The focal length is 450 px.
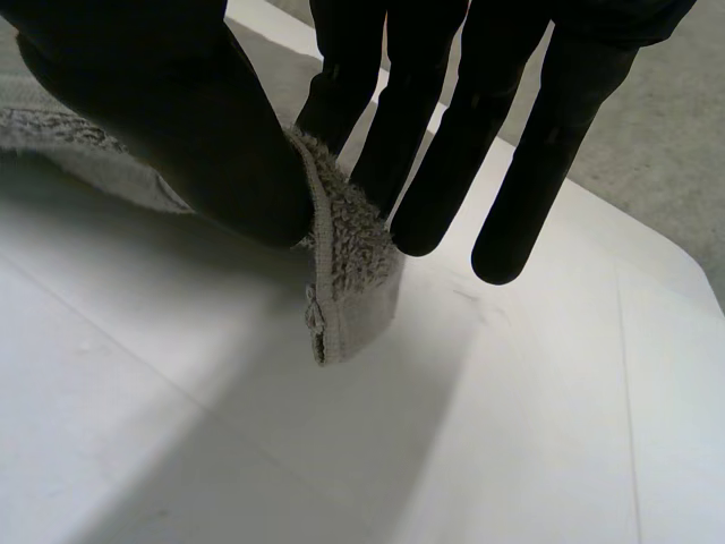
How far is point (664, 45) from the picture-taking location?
1.578 ft

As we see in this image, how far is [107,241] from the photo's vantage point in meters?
0.186

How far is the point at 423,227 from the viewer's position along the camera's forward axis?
0.438 feet

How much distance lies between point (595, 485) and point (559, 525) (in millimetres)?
37

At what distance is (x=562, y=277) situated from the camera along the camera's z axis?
0.339 meters

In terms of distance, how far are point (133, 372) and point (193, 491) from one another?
46 millimetres

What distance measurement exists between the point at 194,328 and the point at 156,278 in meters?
0.029

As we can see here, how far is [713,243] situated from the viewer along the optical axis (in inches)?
21.86

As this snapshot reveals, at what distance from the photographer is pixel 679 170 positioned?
0.536m

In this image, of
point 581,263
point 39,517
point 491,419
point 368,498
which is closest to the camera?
point 39,517

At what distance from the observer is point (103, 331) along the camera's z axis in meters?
0.158

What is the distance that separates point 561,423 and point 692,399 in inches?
5.68

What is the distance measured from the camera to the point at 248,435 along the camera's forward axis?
0.154 metres

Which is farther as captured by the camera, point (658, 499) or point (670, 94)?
point (670, 94)

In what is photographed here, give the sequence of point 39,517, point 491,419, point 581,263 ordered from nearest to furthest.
point 39,517 < point 491,419 < point 581,263

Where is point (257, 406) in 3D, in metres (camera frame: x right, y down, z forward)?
(-0.037, 0.051, 0.163)

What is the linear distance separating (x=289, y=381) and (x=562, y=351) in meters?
0.177

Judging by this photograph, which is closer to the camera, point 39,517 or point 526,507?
point 39,517

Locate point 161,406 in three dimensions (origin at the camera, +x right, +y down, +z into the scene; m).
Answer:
(-0.066, 0.046, 0.149)

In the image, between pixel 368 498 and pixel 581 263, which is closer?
pixel 368 498

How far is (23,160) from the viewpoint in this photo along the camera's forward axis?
198 mm

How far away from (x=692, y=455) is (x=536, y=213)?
9.12 inches

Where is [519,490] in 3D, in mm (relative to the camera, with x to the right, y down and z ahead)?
(67, 93, 185)
